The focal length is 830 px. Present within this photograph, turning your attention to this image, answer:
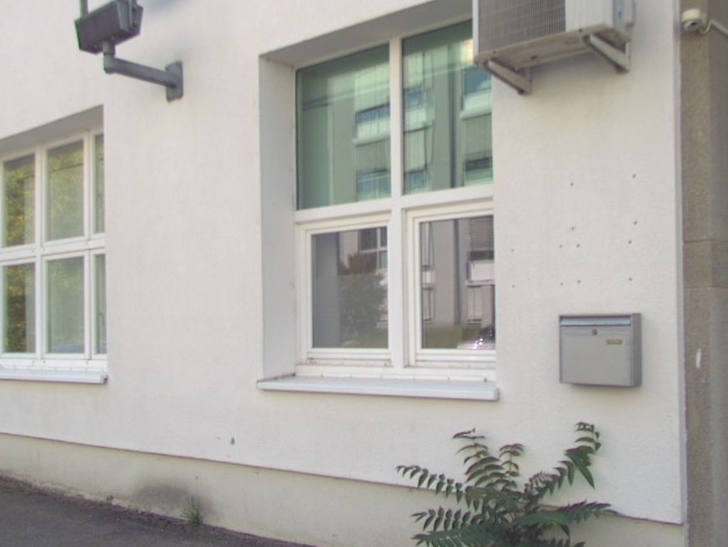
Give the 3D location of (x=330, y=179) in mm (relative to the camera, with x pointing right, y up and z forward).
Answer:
(-240, 638, 5888)

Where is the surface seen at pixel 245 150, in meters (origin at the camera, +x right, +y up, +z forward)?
(-0.79, 0.78, 5.52)

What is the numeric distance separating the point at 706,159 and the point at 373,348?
231 cm

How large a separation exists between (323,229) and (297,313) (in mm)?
580

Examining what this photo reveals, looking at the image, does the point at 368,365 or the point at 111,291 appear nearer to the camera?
the point at 368,365

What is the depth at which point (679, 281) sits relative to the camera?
147 inches

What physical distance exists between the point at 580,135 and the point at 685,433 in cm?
142

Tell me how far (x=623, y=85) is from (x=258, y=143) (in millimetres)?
2411

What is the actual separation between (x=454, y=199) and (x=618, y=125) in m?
1.21

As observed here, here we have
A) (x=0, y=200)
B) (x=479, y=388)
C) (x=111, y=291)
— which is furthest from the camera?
(x=0, y=200)

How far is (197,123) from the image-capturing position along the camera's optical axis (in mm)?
5846

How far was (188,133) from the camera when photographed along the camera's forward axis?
590 cm

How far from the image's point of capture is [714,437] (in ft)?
12.1

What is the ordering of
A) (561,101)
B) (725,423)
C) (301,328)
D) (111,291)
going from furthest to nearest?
(111,291)
(301,328)
(561,101)
(725,423)

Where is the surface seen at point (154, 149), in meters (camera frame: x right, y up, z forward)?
(-1.54, 0.89, 6.14)

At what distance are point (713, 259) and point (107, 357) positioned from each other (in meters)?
5.02

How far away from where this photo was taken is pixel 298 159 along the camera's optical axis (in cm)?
571

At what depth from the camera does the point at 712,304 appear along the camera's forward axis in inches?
146

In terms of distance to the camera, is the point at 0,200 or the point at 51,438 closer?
the point at 51,438

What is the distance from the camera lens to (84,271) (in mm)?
7380

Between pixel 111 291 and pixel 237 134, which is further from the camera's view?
pixel 111 291

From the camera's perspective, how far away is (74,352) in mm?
7936

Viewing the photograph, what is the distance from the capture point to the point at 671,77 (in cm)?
380
